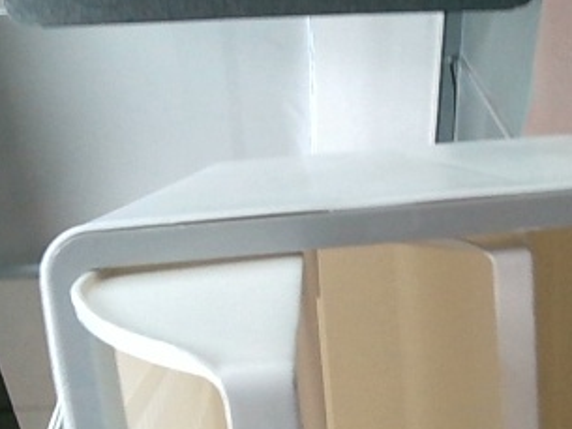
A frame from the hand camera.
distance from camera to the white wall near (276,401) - 13.0 cm
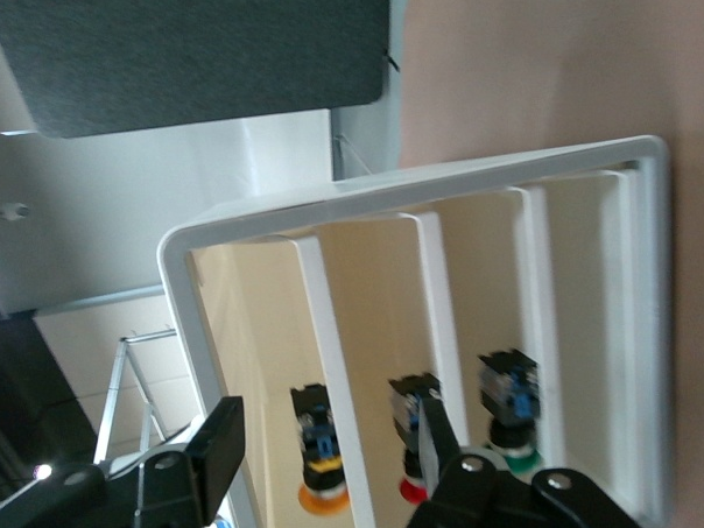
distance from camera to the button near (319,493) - 29.4 cm
